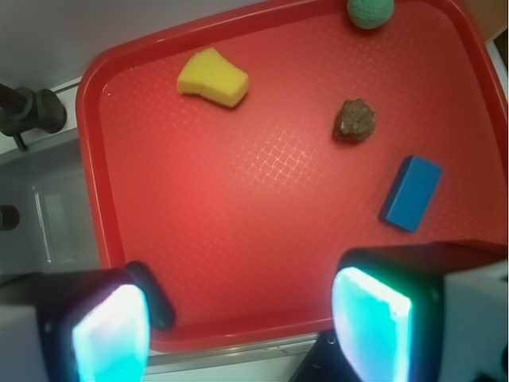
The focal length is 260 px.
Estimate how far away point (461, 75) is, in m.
0.231
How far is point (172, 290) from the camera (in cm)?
24.9
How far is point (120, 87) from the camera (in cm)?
26.1
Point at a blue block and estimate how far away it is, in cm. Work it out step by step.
Location: (412, 193)
Edge pixels: (396, 227), (426, 160)
Size in the image = √((426 - 396)² + (227 - 160)²) = 73 px
Actual size ≈ 6.3 cm
Distance = focal length · actual size / size in the image = 260 · 6.3 / 73 = 22.4 cm
